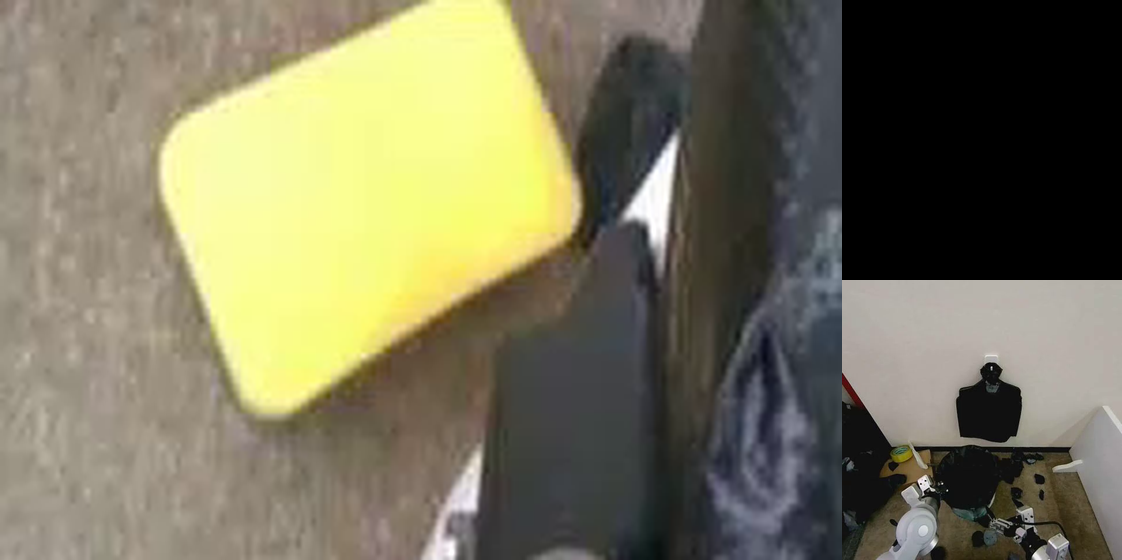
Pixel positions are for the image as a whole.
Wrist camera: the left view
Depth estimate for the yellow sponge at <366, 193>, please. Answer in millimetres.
About 357 millimetres

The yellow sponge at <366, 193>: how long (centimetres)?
About 11 centimetres

